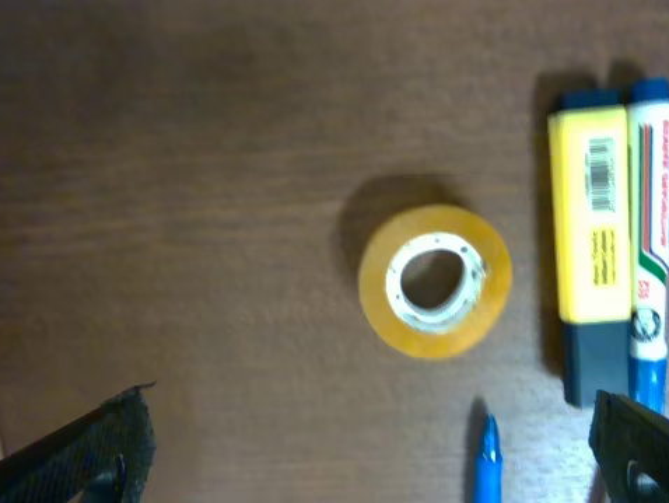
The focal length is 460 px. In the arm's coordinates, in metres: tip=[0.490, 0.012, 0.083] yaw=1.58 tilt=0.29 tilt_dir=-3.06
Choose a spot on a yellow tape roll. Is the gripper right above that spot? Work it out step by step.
Yellow tape roll: pixel (433, 283)
Where the gripper would land: (381, 317)
Gap right in the image ≈ 0.020 m
Gap up in the image ≈ 0.010 m
Image right, in the arm's axes = (cos(yaw), sin(yaw)) = (cos(1.58), sin(1.58)) = (-0.009, 1.000)
Image up, in the arm's axes = (-sin(yaw), cos(yaw)) = (-1.000, -0.009)
Move = gap right · image right + gap up · image up = 0.020 · (-0.009, 1.000) + 0.010 · (-1.000, -0.009) = (-0.010, 0.020) m
Target = tip + move = (0.490, 0.012) + (-0.010, 0.020) = (0.480, 0.032) m
Distance to move = √((-0.010)² + 0.020²) = 0.022 m
Lined up (within 0.02 m)? 0.022 ≥ 0.02, so no
